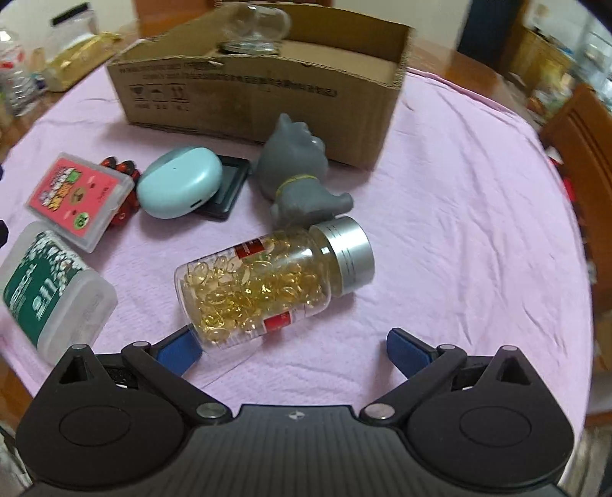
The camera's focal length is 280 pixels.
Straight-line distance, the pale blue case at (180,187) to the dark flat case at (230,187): 3.9 cm.
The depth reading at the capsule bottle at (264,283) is 12.3 cm.
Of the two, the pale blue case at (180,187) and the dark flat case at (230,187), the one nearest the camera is the pale blue case.
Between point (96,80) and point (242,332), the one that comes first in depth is point (242,332).
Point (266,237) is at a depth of 13.5 cm.
